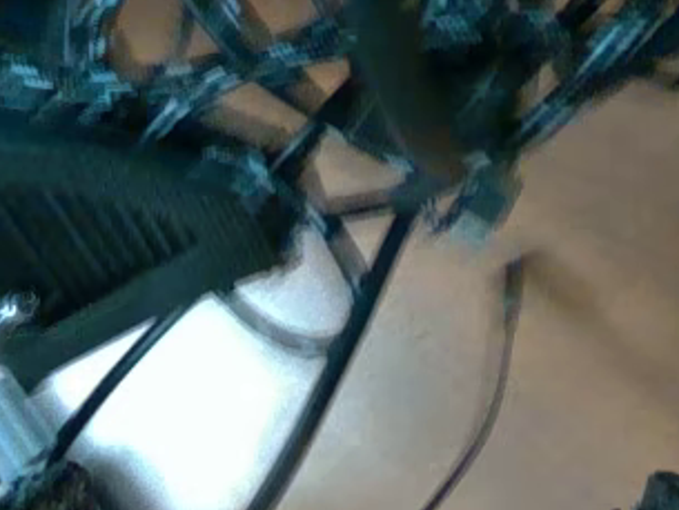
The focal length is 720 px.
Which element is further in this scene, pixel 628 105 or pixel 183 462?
pixel 183 462

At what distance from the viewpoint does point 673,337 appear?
0.32 meters

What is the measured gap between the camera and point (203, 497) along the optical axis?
469 mm

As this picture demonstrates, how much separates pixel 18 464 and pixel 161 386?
0.14 m

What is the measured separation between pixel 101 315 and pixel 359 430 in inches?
11.39

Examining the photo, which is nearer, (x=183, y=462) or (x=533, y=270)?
(x=533, y=270)

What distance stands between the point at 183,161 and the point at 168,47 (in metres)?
0.45

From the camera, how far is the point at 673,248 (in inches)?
12.88

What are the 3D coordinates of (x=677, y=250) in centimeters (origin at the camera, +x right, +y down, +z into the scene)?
(15.6, -0.2, 32.6)

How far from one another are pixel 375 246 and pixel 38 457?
0.30 meters

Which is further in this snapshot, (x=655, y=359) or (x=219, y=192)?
(x=655, y=359)

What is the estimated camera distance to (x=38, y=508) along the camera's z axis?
3.18 inches

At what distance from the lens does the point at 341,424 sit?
0.42m

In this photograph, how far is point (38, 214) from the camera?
0.13 m

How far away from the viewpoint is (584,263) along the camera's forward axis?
0.35 m

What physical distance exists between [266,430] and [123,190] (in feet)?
1.14

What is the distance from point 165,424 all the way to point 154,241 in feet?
1.30

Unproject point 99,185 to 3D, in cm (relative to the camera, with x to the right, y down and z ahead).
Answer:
(-3.9, -1.1, 12.0)

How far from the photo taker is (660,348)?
32.6cm

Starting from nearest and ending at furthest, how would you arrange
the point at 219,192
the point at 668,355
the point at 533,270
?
the point at 219,192
the point at 668,355
the point at 533,270

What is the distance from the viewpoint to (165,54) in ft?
1.74

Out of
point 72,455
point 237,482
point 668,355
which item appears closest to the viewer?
point 668,355

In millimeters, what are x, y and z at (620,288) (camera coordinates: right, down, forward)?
(134, 16, 339)
